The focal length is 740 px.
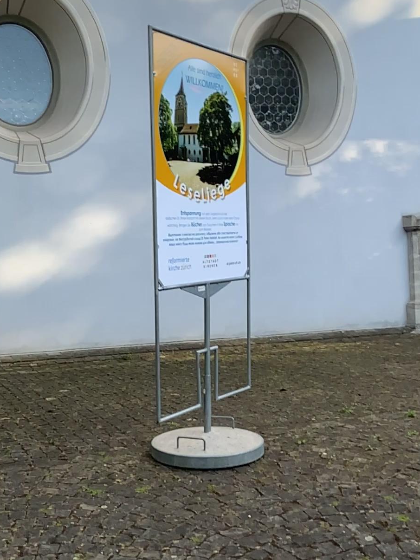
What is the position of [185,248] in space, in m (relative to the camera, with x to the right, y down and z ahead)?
(-0.13, -0.17, 4.01)

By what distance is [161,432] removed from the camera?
4.37m

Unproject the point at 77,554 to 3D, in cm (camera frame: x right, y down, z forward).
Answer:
(-51, 105, 283)

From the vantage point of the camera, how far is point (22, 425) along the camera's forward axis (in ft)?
15.4

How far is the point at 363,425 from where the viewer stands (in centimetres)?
461

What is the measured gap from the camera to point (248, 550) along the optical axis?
9.41 feet

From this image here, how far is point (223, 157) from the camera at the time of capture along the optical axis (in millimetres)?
4334

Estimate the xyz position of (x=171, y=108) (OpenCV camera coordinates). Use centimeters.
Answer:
(-20, -91, 389)

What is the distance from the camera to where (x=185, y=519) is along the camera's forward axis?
10.4 feet

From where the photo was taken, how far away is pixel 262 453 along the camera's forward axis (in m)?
4.07

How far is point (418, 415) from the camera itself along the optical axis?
4829 mm

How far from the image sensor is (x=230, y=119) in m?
4.39
